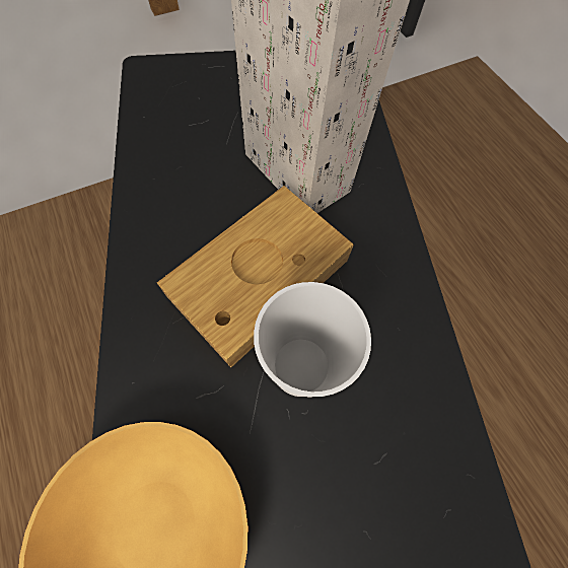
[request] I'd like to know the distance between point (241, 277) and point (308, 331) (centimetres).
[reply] 8 centimetres
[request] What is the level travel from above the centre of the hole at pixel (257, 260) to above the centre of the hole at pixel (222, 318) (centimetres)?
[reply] 6 centimetres
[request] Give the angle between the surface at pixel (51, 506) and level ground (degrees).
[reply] 66°
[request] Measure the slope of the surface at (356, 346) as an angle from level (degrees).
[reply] 83°
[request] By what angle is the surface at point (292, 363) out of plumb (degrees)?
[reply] 90°
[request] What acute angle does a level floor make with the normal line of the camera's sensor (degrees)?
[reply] 66°
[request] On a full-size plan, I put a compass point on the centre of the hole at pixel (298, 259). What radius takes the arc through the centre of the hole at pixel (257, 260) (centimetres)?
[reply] 4 centimetres
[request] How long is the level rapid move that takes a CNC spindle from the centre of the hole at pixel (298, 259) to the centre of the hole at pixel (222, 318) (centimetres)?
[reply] 9 centimetres
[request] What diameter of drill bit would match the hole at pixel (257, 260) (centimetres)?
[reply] 5 centimetres
